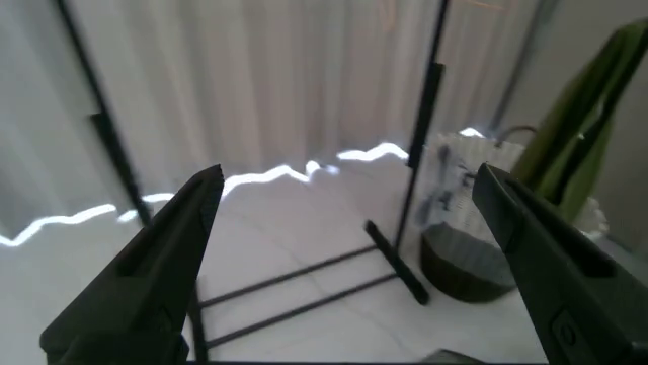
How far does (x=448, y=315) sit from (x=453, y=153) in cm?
56.7

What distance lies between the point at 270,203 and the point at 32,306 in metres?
0.892

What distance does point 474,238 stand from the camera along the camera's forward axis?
3.053 ft

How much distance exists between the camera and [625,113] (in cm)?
125.5

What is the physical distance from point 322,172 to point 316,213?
29.8cm

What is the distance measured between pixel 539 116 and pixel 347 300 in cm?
125.9

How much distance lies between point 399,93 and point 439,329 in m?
1.110

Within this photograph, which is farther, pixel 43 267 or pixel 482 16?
pixel 482 16

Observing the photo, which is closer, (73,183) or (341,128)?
(73,183)

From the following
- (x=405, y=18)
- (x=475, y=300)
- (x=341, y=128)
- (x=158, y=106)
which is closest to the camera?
(x=475, y=300)

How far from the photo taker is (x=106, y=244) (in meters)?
1.281

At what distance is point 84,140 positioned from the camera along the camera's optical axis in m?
1.180

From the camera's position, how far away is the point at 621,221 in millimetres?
1335

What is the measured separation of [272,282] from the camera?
1163 millimetres

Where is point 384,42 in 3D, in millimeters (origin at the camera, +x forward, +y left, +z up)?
(1453, -273, 627)

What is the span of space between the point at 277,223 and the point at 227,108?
1.717 feet

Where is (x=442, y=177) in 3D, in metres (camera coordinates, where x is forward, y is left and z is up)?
(0.851, -0.311, 0.016)

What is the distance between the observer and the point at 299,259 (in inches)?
49.42

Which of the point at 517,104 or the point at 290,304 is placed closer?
the point at 290,304

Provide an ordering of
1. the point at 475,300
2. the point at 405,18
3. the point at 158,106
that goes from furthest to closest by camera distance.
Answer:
the point at 405,18 → the point at 158,106 → the point at 475,300

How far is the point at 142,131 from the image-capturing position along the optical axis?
4.234 ft

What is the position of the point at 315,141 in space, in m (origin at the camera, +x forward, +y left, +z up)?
(1.608, 0.035, 0.207)

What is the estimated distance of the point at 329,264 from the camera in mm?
1229
